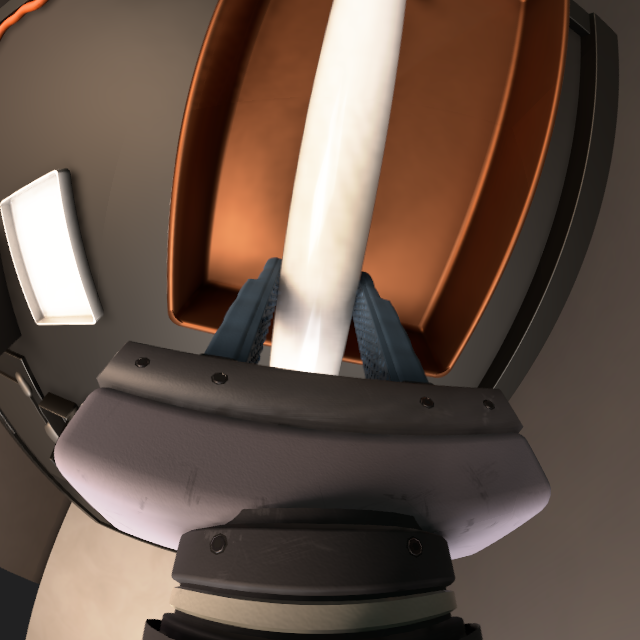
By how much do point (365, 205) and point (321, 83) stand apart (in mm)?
80

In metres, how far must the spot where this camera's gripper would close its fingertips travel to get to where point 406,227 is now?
0.11

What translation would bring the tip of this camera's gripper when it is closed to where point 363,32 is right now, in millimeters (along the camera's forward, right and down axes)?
(-103, 27, -138)

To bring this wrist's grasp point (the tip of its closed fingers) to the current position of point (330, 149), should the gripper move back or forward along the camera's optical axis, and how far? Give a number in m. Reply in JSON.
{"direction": "back", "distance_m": 0.073}

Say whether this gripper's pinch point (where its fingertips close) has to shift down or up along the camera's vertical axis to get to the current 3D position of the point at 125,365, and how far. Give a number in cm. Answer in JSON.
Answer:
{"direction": "down", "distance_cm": 4.2}

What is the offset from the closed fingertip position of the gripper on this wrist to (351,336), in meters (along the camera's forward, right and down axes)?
(0.056, 0.031, 0.045)

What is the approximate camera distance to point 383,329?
13.1 cm

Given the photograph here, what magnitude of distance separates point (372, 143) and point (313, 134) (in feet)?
0.11

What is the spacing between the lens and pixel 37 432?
473 millimetres

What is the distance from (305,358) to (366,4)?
0.770 ft

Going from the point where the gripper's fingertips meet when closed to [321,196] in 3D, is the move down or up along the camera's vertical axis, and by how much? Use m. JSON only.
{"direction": "up", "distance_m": 0.037}

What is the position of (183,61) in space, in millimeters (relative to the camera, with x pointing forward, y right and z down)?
(165, -128, -243)

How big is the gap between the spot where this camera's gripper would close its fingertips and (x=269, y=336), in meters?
0.06

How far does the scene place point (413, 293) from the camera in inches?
11.15

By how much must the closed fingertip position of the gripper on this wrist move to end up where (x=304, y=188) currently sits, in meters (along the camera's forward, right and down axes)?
(-0.060, -0.007, -0.043)

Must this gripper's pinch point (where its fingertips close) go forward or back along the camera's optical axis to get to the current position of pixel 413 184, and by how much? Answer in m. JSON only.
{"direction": "forward", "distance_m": 0.021}

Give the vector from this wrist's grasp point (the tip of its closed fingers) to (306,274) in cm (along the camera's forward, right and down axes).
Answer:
(-4.8, -0.6, 0.4)

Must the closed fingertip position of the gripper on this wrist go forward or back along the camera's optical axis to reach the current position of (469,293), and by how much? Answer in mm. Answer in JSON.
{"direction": "forward", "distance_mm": 23}

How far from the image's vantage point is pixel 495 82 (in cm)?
16.5

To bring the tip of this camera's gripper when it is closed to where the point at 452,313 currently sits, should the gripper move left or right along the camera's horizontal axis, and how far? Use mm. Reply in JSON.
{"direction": "right", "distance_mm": 129}
